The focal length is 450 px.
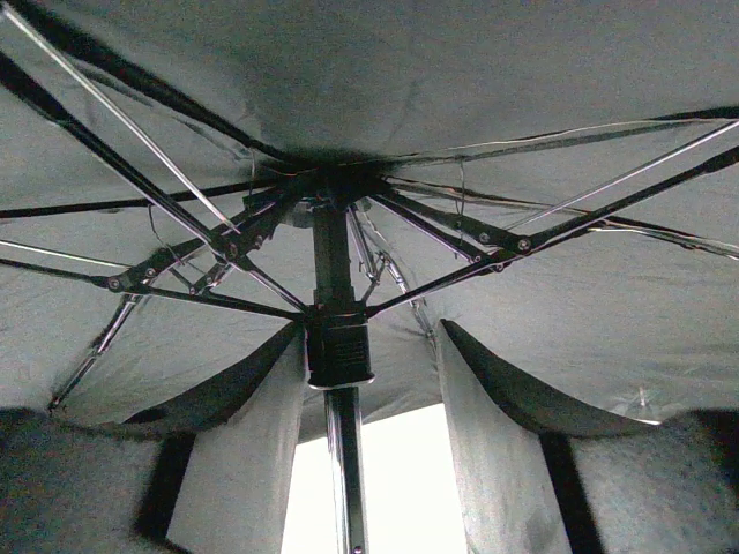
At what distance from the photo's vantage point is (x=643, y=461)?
0.043 m

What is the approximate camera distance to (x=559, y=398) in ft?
0.277

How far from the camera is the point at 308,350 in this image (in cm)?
14.1

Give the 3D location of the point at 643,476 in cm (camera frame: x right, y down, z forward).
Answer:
(2.6, 1.9, 4.3)

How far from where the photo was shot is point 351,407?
146mm

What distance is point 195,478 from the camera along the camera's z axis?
0.211ft

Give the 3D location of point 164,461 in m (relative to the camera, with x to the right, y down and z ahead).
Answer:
(-0.027, 0.023, 0.057)

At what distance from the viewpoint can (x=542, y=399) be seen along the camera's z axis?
8.3 cm

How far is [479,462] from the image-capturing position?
99 mm

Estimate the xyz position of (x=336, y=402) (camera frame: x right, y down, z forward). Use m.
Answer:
(-0.012, 0.039, 0.145)

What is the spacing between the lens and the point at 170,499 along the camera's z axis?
5.8 cm

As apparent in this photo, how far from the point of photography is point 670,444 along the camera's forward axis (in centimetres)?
3.9
